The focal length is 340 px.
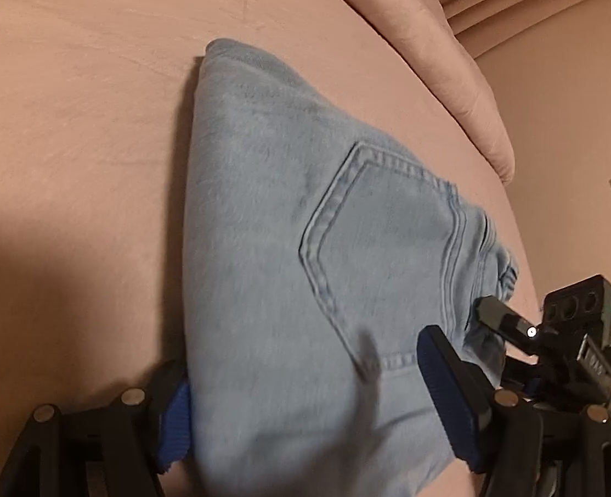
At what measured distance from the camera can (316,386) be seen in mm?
104

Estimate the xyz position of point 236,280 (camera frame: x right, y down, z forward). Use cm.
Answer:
(-2.0, 0.9, 9.6)

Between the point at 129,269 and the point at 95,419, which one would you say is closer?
the point at 95,419

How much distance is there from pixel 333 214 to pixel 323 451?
0.084 m

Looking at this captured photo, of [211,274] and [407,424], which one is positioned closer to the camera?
[211,274]

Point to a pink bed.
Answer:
(40, 116)

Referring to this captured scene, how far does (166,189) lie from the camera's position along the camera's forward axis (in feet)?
0.391

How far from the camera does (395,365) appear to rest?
0.131 meters

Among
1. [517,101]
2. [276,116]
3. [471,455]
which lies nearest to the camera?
[471,455]

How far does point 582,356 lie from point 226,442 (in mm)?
193

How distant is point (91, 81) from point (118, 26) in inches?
1.65

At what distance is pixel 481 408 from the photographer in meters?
0.070

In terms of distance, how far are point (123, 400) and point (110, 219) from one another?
0.058 metres

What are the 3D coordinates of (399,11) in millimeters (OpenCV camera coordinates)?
(130, -341, 387)

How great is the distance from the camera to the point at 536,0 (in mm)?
1003

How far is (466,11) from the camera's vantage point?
1132 mm

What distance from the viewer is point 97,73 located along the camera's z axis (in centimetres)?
10.7

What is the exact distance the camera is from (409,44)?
43.5 cm
